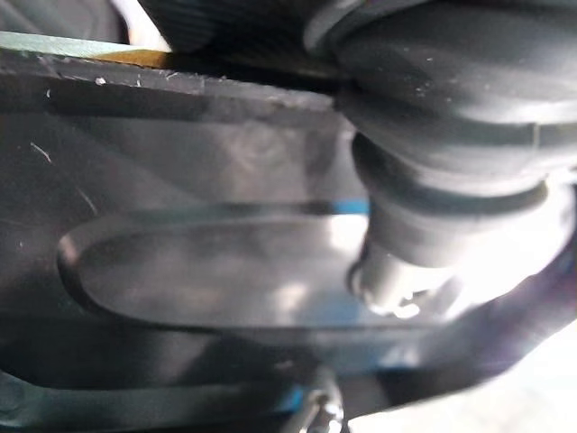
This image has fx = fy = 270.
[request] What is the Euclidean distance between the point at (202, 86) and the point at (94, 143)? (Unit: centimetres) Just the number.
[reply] 3.1
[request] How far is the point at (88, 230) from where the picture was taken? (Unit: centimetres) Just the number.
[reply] 7.7
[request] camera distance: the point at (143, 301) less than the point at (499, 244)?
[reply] nope
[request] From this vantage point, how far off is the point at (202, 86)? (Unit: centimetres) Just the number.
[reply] 6.5
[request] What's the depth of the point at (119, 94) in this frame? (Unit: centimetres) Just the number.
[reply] 6.4
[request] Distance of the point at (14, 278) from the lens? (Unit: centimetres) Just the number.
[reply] 7.8
